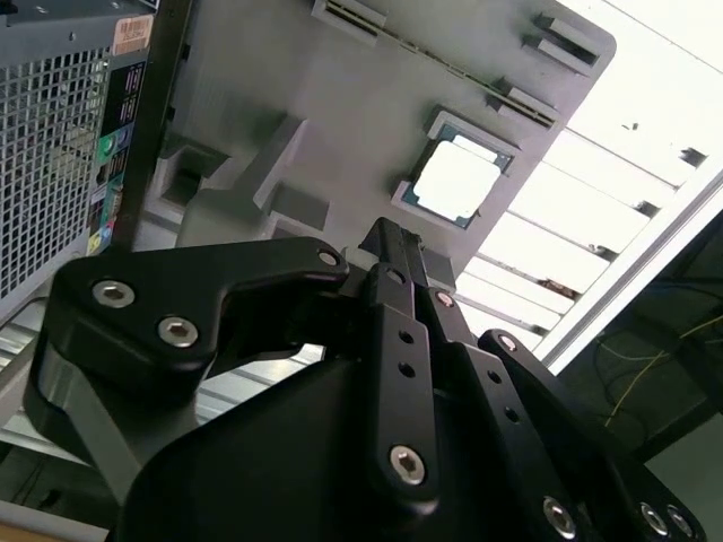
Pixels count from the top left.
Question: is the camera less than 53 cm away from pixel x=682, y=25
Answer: Yes.

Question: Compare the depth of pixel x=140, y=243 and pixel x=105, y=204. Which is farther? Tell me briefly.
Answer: Pixel x=140, y=243.

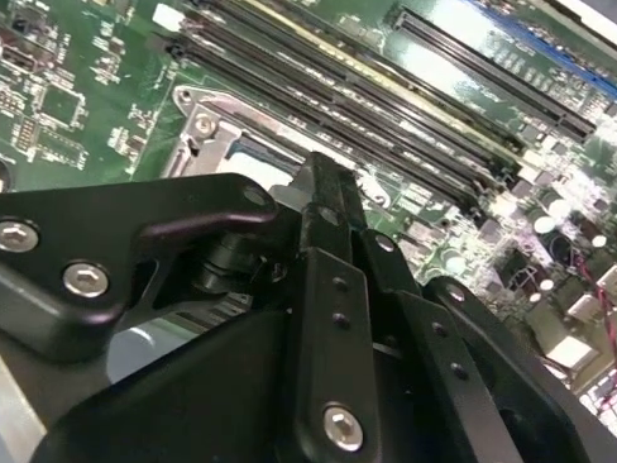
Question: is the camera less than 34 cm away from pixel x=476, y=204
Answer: Yes.

